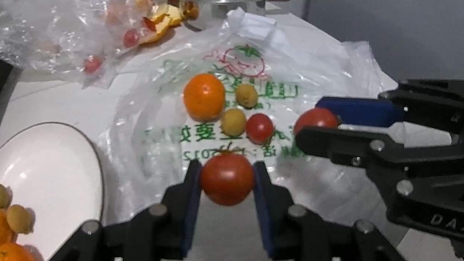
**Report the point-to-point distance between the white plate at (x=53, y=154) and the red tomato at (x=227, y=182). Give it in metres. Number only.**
0.190

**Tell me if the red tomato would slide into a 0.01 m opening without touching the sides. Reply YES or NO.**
NO

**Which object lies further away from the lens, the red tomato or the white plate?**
white plate

